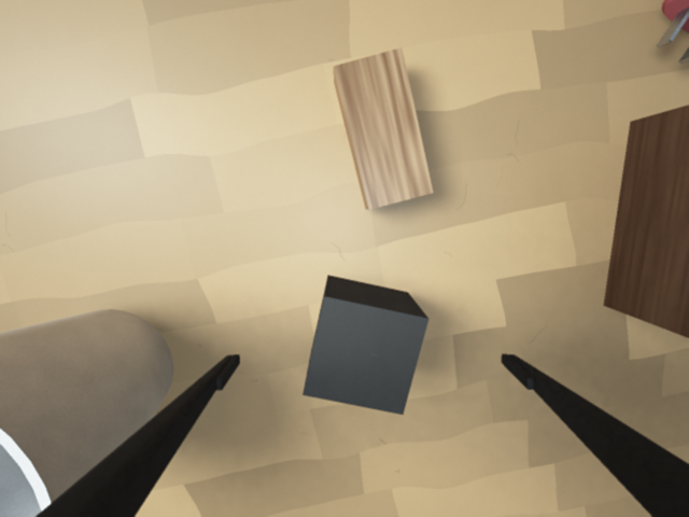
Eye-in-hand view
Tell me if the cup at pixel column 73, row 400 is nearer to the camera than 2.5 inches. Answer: nope
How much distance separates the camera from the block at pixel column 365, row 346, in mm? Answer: Depth: 135 millimetres.
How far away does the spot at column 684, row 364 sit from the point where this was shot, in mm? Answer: It's 183 millimetres away.
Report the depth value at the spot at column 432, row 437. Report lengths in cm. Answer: Depth: 18.7 centimetres.
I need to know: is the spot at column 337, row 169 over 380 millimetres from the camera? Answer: nope
